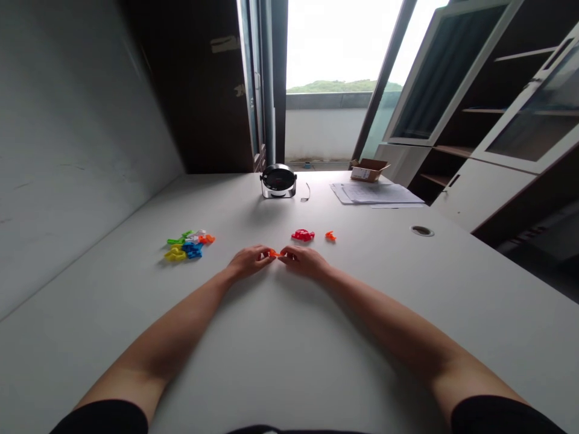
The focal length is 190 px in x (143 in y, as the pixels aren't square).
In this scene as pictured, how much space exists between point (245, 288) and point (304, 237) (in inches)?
10.15

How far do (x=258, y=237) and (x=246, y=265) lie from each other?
169 millimetres

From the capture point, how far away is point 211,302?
1.203ft

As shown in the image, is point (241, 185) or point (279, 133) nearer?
point (241, 185)

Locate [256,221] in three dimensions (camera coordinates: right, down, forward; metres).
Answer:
(-0.123, 0.023, 0.677)

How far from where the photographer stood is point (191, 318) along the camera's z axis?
0.325 metres

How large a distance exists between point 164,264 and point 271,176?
1.786 ft

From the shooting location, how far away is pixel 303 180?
1027mm

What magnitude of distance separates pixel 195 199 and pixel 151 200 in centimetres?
19.8

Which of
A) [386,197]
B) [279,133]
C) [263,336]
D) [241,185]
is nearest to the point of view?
[263,336]

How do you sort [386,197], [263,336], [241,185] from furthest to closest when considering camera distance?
1. [241,185]
2. [386,197]
3. [263,336]

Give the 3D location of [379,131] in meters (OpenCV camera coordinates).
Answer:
(0.895, -1.147, 1.980)

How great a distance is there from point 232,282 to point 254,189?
62.4 centimetres

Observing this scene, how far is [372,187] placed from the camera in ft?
3.161

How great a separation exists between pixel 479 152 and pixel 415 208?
1177 millimetres

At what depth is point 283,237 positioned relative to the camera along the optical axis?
60.4 cm

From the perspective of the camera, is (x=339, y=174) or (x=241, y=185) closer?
(x=241, y=185)

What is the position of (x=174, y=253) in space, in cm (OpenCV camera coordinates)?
(-33.3, 14.1, 51.4)

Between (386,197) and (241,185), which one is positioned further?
(241,185)

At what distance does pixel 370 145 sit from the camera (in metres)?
2.130

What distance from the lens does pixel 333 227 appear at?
2.164 feet

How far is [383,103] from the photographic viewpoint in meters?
1.849

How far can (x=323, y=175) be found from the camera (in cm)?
110.5
